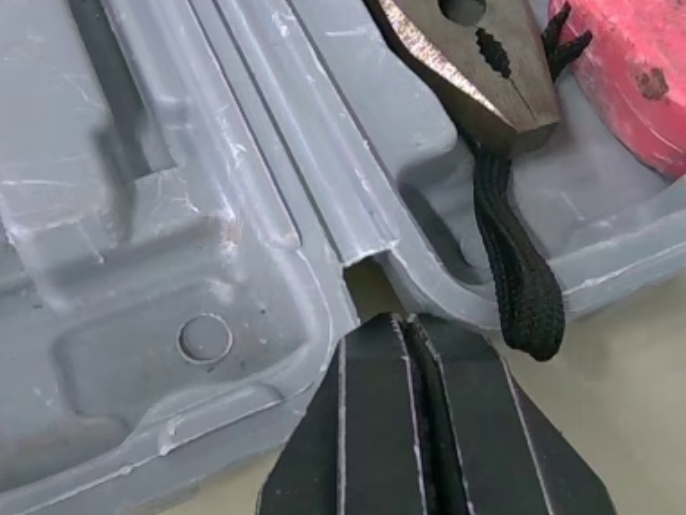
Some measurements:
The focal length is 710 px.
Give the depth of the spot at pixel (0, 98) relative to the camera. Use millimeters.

108 millimetres

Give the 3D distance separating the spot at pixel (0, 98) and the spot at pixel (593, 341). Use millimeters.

104 millimetres

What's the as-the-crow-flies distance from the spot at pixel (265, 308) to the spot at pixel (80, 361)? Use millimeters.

29 millimetres

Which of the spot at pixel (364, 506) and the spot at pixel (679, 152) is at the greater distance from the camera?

the spot at pixel (679, 152)

